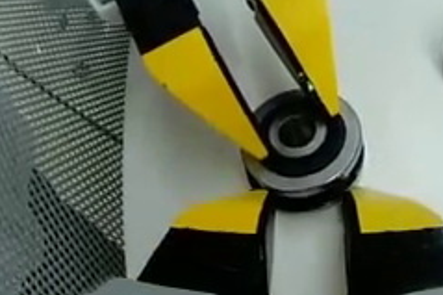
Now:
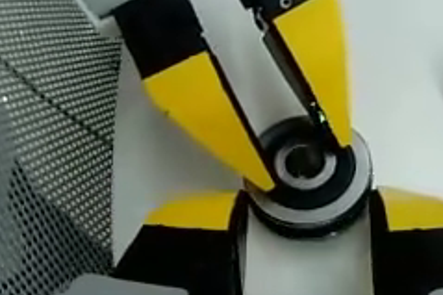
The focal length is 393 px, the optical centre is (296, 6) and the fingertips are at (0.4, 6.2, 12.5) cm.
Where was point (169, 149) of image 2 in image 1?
[174, 134]
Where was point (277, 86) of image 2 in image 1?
[271, 63]
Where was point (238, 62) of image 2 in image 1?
[237, 45]
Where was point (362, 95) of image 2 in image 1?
[348, 65]
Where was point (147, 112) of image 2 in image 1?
[153, 101]
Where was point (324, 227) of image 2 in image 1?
[316, 195]
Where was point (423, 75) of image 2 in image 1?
[413, 46]
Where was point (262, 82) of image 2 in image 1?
[258, 61]
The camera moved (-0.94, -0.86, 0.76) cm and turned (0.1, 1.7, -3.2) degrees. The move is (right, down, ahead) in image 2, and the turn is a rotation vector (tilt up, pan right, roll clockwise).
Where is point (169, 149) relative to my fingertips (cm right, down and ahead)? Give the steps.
Same point in image 1: (174, 134)
Lens distortion: too large to triangulate
Depth: about 14.7 cm
Right of the camera: about -5.2 cm
Down from the camera: about 5.8 cm
Offset = (right, down, depth) - fingertips = (-5.2, 5.8, 14.7) - (0.4, 6.2, 12.5) = (-5.6, -0.4, 2.2) cm
Would the fingertips close on that exact spot? no
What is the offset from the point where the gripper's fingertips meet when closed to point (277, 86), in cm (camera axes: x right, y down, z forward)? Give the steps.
Same point in image 1: (271, 63)
Lens distortion: small
Without the rotation = (271, 63) rotated by (-0.1, -1.7, 3.2) degrees = (256, 62)
Disparity in y = 62 - 86 = -24 px
Pixels from centre = 62 - 6 = 56 px
Depth = (focal length * move down - pixels from centre * move ahead) / disparity = (393 * (-0.86) - 56 * 0.76) / (-24) = (-337.98 - 42.56) / (-24) = -380.54 / (-24) = 15.9 cm
Right of the camera = (x - centre x) * depth / focal length = (277 - 296) * 15.9 / 393 = -0.8 cm
Down from the camera = (y - centre y) * depth / focal length = (86 - 6) * 15.9 / 393 = 3.2 cm
Offset = (right, down, depth) - fingertips = (-0.8, 3.2, 15.9) - (0.4, 6.2, 12.5) = (-1.2, -3.0, 3.4) cm
Would the fingertips close on that exact spot? no
